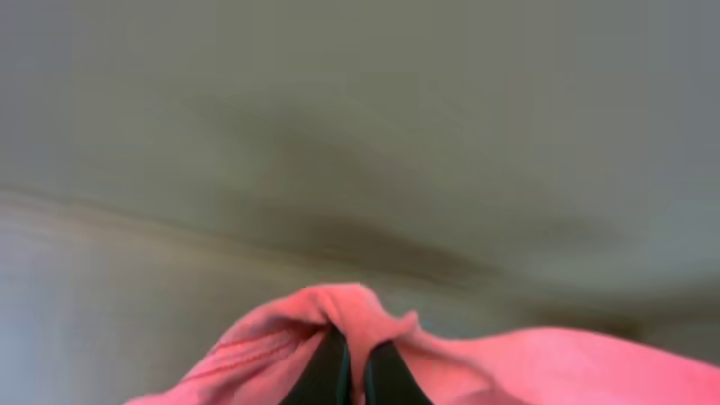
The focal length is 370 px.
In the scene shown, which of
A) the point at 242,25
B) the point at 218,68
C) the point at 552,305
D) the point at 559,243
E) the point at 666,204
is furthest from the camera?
the point at 552,305

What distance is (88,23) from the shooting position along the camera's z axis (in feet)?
0.617

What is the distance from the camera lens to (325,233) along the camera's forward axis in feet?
1.314

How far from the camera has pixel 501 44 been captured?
0.208 m

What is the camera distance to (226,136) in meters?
0.265

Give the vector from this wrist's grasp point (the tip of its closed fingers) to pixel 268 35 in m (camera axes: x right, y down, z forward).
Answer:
(-0.049, -0.126, 0.104)

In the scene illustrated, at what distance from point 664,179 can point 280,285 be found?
1.381ft

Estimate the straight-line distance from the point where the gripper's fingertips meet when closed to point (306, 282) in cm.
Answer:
39.7

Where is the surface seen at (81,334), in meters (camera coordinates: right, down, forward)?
(-0.259, 0.122, 0.336)

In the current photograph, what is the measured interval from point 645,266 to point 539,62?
440mm

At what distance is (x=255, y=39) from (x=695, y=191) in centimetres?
41.9

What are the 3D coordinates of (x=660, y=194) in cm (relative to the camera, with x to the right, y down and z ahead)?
(29.3, -1.0, 35.3)

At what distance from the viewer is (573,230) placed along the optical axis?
0.411 metres

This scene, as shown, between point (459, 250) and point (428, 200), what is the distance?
0.127 m

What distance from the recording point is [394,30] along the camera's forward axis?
199 mm

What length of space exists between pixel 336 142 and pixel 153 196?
0.594 feet

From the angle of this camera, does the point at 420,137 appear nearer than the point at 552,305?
Yes

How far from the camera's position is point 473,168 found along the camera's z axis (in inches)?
12.14

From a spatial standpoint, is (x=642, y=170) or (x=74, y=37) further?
(x=642, y=170)

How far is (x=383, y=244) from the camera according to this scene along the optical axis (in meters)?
0.430

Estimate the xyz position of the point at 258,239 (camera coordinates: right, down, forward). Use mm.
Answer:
(-115, 40, 410)

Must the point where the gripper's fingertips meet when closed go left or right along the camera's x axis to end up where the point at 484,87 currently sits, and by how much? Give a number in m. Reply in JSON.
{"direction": "right", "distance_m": 0.081}

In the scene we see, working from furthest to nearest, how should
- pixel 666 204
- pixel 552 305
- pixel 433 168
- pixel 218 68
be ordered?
pixel 552 305 > pixel 666 204 > pixel 433 168 > pixel 218 68

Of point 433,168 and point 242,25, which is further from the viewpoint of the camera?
point 433,168

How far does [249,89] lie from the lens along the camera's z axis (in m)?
0.230

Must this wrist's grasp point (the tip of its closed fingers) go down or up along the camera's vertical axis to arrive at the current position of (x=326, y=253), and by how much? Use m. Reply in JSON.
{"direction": "down", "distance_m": 0.027}

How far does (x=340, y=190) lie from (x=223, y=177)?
0.330 feet
